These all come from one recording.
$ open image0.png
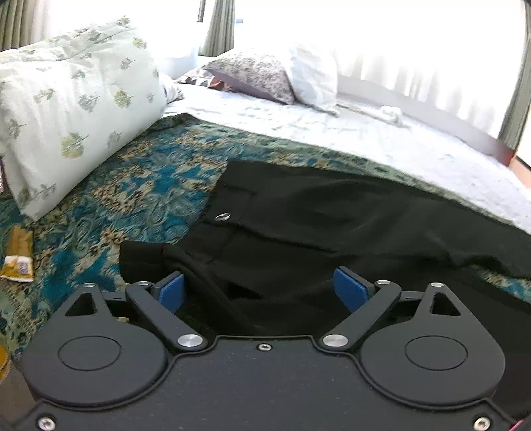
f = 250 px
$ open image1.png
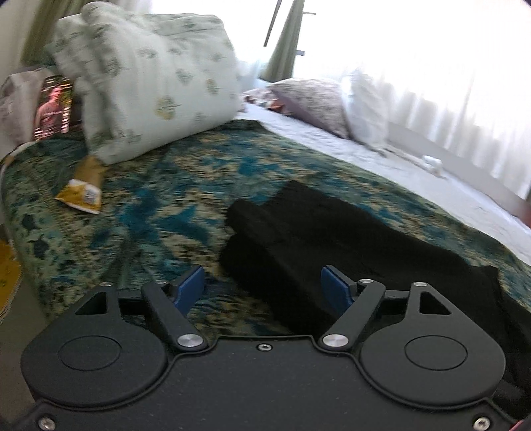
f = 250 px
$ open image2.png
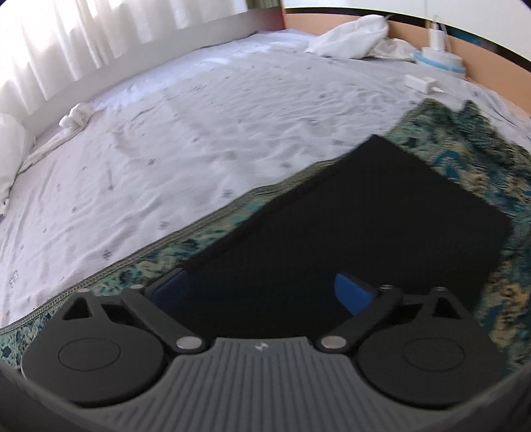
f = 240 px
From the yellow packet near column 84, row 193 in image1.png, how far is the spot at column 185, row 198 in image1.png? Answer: 11.6 cm.
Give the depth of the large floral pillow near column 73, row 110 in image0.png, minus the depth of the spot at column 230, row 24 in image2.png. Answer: -74.1 cm.
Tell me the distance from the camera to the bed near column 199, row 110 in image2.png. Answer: 46.1 cm.
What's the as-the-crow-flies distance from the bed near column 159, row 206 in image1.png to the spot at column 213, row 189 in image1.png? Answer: 8.3 cm.
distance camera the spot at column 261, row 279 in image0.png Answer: 23.9 cm.
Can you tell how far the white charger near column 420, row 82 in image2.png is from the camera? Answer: 36.5 cm.
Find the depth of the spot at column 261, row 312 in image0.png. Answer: 20.8 cm.
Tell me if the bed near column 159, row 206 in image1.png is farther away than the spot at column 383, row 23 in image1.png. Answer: No.
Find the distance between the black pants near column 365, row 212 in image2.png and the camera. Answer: 22.0 cm.
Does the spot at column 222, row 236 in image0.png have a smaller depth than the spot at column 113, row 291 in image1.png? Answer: No.
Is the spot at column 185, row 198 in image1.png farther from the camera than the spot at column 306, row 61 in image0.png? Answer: No.
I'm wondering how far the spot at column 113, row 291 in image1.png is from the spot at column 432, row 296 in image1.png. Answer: 12.5 cm.
